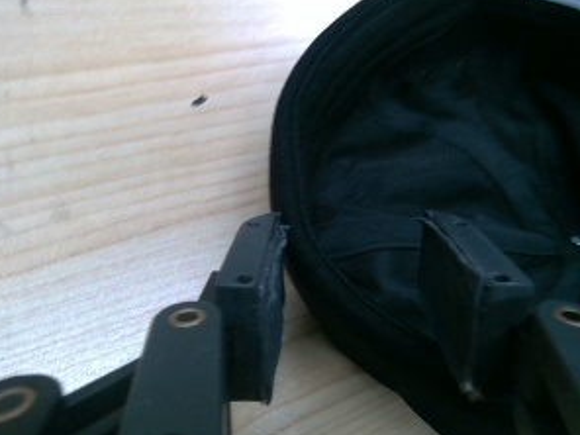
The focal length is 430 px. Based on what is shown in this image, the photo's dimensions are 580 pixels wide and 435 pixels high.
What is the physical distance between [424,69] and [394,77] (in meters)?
0.016

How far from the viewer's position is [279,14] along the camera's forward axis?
8.07 inches

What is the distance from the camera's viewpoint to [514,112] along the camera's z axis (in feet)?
0.620

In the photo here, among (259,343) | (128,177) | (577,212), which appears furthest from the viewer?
(577,212)

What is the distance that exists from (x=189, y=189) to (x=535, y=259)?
5.20 inches

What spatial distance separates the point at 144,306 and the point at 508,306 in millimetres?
101

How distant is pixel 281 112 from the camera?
0.432 ft

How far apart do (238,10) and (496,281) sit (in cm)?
17.9

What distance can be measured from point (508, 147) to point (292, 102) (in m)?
0.106

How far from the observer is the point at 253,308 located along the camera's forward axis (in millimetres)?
72

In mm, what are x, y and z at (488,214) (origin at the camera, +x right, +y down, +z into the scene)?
(80, -1, 166)

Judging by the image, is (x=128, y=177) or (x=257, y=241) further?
(x=128, y=177)

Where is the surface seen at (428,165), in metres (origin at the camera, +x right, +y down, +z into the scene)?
(0.056, -0.021, 0.169)

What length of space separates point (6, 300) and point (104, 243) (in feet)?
0.099

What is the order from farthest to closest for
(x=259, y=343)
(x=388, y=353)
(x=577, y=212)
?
(x=577, y=212) > (x=388, y=353) > (x=259, y=343)

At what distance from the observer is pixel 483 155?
17.6 centimetres

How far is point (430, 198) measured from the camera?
0.538 feet

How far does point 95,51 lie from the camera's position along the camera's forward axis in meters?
0.173

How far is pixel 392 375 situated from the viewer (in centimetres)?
10.0

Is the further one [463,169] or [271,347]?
[463,169]

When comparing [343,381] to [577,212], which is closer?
[343,381]

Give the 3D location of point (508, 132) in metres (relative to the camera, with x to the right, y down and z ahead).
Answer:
(0.097, -0.038, 0.184)

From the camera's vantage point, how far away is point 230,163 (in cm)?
16.0
